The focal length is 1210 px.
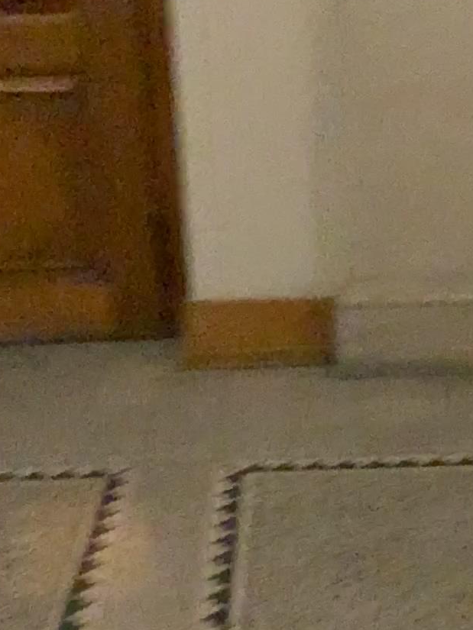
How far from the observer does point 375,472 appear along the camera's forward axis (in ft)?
10.3

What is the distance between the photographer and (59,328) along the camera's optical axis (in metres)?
4.20

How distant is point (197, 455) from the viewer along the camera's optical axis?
3298 mm

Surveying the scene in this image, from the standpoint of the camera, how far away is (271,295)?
3820 mm

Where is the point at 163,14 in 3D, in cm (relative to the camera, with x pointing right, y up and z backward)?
(-21, 88, -362)

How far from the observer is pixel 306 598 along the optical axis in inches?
102

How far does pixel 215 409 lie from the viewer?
141 inches

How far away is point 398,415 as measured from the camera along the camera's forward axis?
3461 mm

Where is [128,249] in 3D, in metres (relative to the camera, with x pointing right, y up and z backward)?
(-0.35, 0.21, -3.98)

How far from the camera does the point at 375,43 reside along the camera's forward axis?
138 inches

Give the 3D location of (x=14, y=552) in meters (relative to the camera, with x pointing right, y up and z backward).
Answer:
(-0.52, -0.55, -2.85)

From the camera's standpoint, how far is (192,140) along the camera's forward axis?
153 inches
